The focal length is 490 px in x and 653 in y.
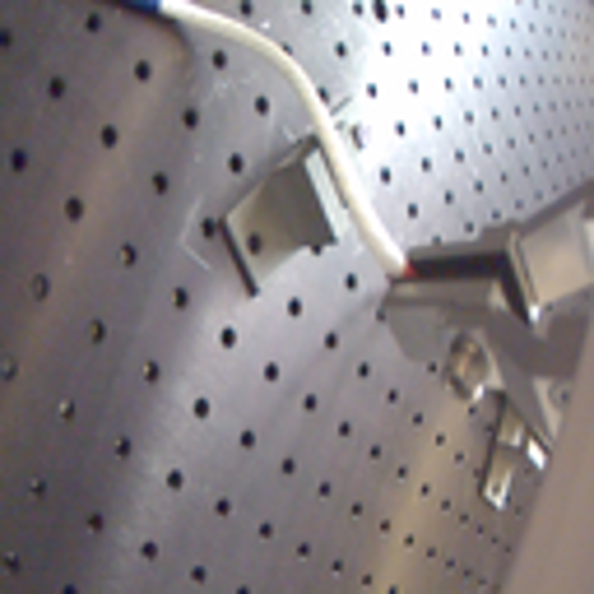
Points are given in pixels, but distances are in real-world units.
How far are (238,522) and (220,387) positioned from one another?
47 mm

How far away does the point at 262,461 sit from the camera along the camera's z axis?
0.21 meters

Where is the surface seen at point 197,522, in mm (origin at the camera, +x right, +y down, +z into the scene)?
(-44, 70, 193)

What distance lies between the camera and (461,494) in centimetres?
30.2

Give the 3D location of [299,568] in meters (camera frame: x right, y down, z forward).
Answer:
(-0.001, 0.098, 0.225)

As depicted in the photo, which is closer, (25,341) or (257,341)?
(25,341)

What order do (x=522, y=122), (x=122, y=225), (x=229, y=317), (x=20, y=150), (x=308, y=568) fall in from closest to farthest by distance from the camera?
(x=20, y=150) < (x=122, y=225) < (x=229, y=317) < (x=308, y=568) < (x=522, y=122)

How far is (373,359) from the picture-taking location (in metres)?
0.25

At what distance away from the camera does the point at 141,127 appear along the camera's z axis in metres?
0.18

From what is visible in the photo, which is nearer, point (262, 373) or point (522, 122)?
point (262, 373)

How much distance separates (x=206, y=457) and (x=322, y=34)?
0.520ft

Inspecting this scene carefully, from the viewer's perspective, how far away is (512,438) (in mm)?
324

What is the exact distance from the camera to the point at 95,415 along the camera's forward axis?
169mm

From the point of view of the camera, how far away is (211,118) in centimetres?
19.4

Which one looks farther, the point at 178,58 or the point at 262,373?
the point at 262,373

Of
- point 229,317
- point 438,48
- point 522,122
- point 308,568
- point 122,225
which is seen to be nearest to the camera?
point 122,225

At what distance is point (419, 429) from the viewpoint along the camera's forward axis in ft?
0.90

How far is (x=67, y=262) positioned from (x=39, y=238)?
12 mm

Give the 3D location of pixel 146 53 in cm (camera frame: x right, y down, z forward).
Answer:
(-6.1, -7.3, 17.6)

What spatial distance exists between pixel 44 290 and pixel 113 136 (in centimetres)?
5.3

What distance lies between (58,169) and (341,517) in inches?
7.07

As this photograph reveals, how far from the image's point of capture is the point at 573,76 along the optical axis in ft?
1.35

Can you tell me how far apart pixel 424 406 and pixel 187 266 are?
0.15 meters
